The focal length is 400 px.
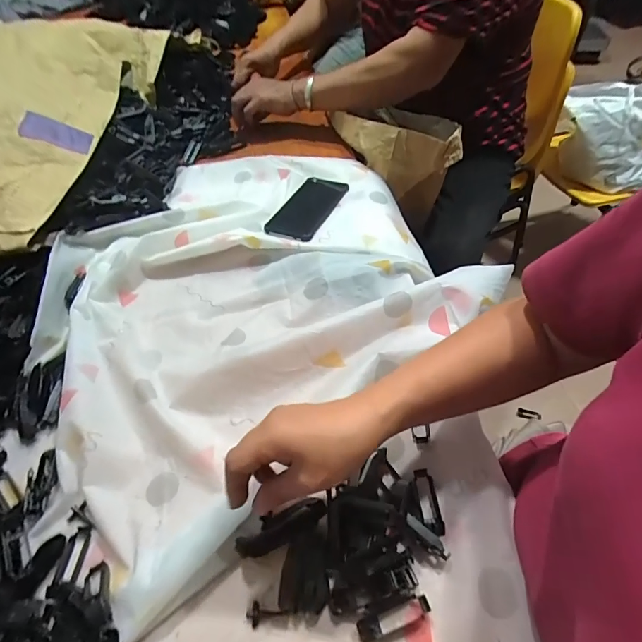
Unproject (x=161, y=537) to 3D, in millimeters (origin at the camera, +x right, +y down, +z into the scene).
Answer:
(-139, 189, 347)

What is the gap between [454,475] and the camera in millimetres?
376

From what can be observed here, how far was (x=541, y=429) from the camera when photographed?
0.450m

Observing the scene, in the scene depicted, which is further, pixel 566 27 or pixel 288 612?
pixel 566 27

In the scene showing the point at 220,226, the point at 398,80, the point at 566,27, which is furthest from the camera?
the point at 566,27

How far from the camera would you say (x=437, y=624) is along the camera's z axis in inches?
11.98

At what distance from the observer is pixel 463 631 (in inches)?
11.78

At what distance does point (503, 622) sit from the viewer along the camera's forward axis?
0.298 meters

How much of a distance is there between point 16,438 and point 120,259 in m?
0.239

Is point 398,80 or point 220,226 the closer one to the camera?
point 220,226

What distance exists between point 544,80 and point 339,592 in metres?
1.015

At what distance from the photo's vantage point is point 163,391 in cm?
44.2

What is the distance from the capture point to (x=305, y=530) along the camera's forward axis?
0.336m

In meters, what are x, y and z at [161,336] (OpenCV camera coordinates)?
(-0.197, 0.020, 0.490)

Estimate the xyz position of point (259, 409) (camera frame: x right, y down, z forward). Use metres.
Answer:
(-0.065, 0.095, 0.425)

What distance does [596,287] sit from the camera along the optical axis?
0.263 meters

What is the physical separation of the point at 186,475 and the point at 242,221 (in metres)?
0.354

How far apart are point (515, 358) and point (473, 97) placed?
2.250 feet

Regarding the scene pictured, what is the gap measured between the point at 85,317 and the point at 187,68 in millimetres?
673

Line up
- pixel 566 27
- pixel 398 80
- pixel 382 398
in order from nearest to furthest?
pixel 382 398, pixel 398 80, pixel 566 27

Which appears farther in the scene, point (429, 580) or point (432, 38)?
point (432, 38)

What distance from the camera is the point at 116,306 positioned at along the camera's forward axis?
504 mm

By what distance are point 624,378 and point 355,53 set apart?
144.5 cm
